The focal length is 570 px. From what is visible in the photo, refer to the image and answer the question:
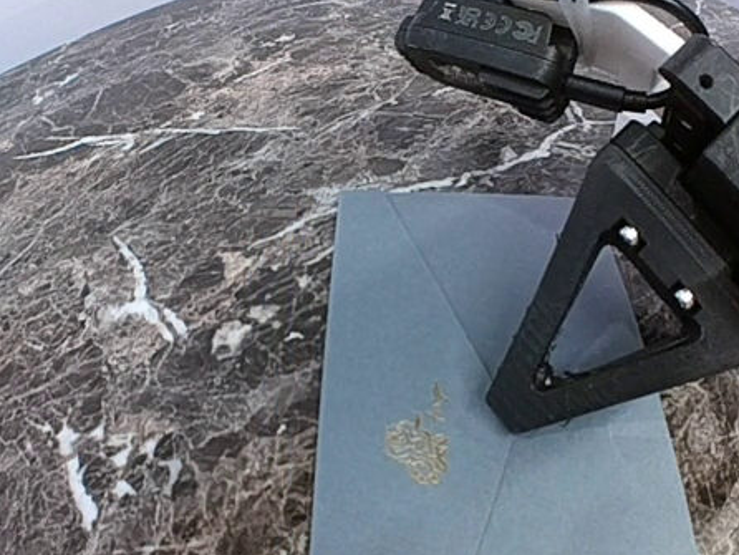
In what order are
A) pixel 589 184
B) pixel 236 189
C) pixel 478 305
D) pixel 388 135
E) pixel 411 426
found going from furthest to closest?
pixel 388 135, pixel 236 189, pixel 478 305, pixel 411 426, pixel 589 184

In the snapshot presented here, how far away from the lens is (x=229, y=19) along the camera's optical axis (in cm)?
40.5

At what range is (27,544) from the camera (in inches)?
5.43

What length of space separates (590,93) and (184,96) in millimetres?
245

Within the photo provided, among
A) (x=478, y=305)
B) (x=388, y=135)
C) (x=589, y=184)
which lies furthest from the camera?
(x=388, y=135)

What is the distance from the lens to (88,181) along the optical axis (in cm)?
26.2

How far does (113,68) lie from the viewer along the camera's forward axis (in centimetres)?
35.6

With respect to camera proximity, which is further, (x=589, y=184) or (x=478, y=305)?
(x=478, y=305)

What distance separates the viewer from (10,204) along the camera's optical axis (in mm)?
254

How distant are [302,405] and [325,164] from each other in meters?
0.126

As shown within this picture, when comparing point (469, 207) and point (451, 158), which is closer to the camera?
point (469, 207)

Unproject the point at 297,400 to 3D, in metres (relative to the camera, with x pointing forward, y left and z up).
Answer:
(0.173, 0.023, -0.038)

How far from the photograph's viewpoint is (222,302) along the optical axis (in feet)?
0.664

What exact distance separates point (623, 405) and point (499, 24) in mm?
122

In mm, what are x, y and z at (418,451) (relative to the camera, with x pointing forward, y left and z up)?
(159, -14, -50)

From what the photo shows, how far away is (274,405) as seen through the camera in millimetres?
173

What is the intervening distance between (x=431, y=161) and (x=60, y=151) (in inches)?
8.06

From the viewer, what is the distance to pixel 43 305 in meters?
0.204

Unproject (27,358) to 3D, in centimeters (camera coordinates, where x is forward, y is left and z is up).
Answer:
(18.6, 12.9, -2.9)

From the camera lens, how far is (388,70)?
326 millimetres

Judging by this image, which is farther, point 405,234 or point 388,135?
point 388,135

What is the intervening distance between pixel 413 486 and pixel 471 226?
110mm

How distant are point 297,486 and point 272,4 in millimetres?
396
